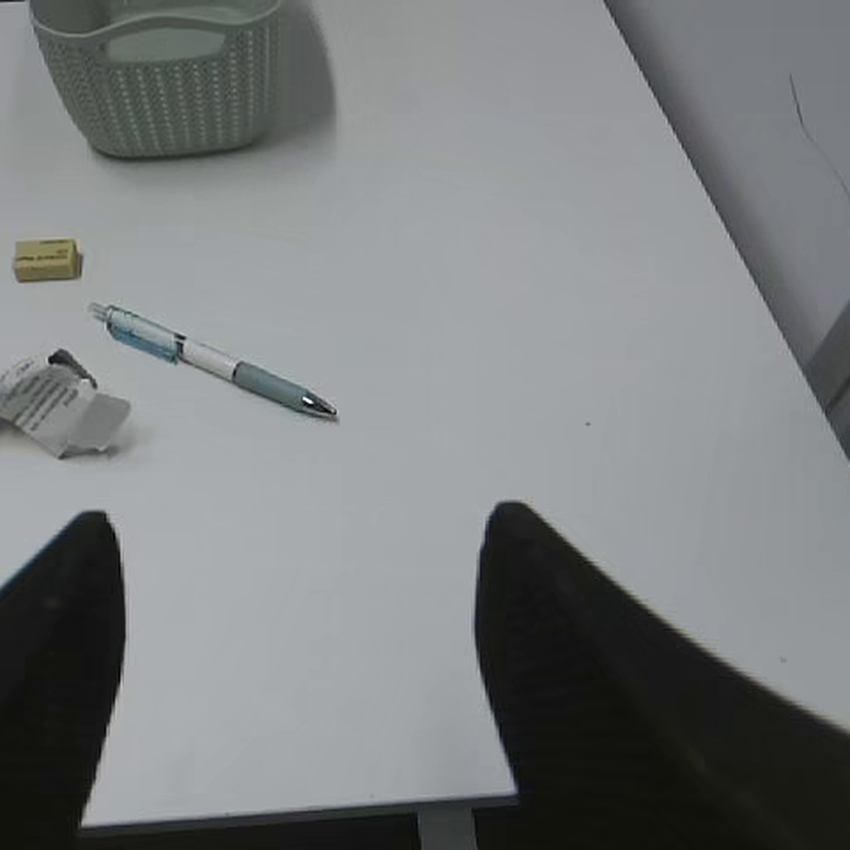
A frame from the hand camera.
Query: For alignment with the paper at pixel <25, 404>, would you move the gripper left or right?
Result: left
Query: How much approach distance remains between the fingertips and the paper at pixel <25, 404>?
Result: 10 in
